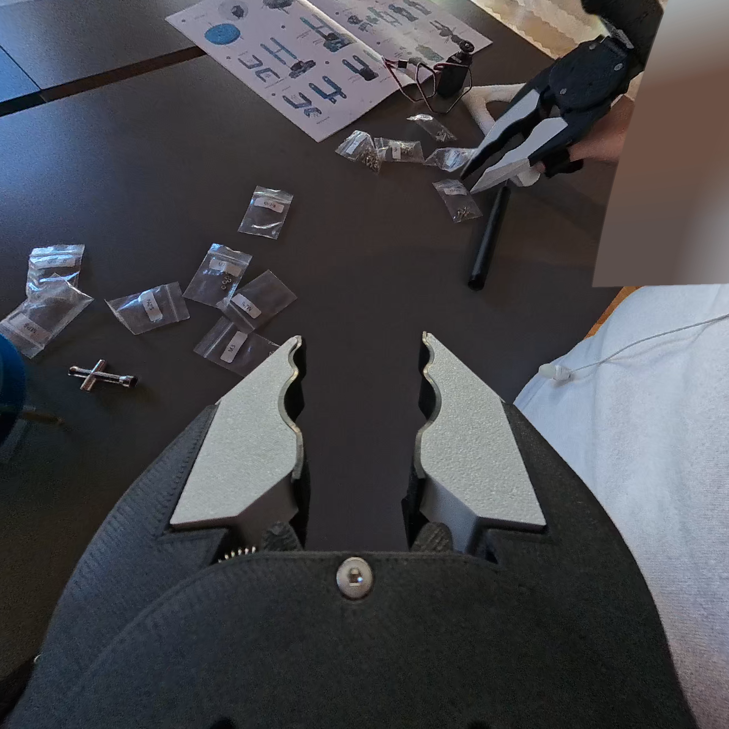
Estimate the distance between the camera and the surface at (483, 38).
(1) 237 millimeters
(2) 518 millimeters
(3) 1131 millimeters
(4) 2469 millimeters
2
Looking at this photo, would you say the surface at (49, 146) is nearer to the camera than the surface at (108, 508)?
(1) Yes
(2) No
2
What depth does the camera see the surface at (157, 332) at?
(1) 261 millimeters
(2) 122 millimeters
1
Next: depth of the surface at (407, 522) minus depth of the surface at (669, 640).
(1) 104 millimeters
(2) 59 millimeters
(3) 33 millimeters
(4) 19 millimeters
1
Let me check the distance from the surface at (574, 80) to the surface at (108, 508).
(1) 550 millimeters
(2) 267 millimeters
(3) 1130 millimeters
1
